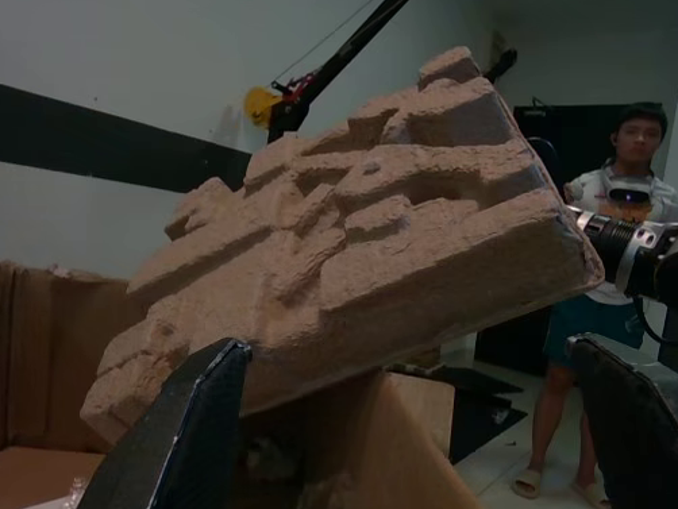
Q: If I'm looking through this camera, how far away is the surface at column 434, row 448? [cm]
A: 20.1
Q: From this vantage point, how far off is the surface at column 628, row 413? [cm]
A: 8.6
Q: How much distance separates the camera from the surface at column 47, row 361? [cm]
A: 44.9
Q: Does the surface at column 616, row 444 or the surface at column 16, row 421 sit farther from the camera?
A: surface at column 16, row 421
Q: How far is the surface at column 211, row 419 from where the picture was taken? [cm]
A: 8.5
